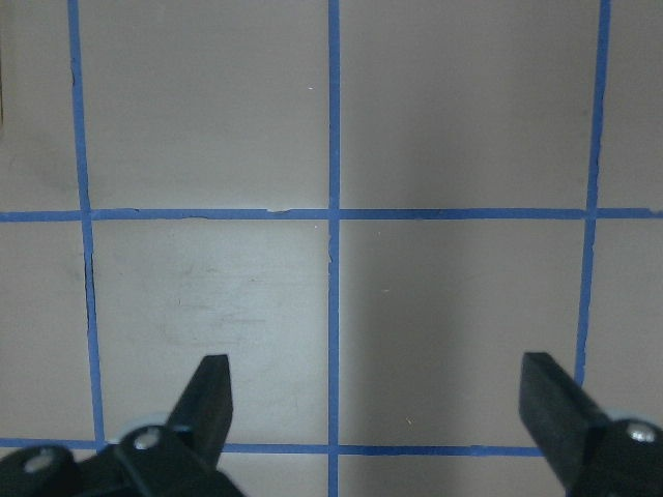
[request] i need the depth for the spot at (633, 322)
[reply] 460 millimetres
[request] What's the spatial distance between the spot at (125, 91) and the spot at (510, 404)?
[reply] 470 millimetres
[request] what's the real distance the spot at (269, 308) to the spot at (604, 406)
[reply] 340 millimetres
